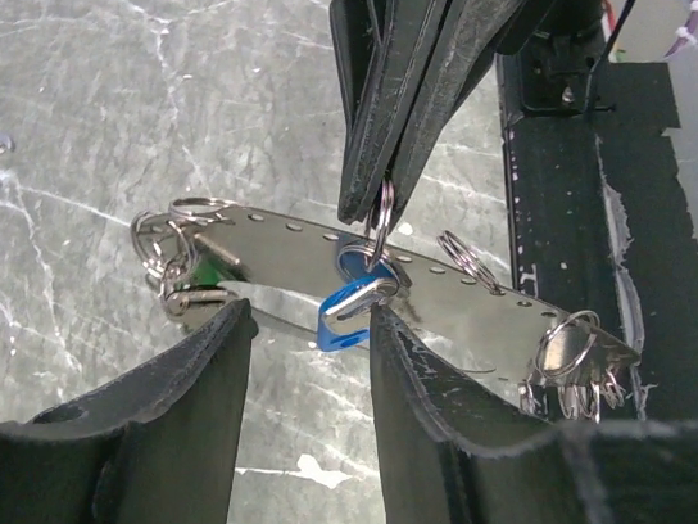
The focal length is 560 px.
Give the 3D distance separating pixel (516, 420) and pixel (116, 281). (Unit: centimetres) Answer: Around 39.9 centimetres.
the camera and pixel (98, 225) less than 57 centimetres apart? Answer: Yes
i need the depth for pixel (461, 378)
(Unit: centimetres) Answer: 9.5 centimetres from the camera.
